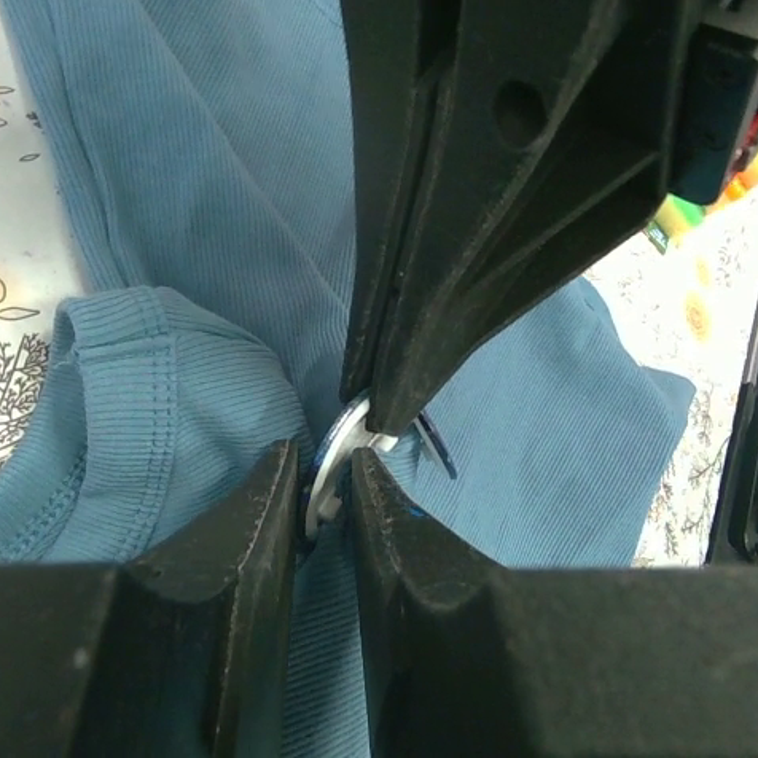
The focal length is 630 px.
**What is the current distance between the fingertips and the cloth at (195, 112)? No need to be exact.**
around 100 millimetres

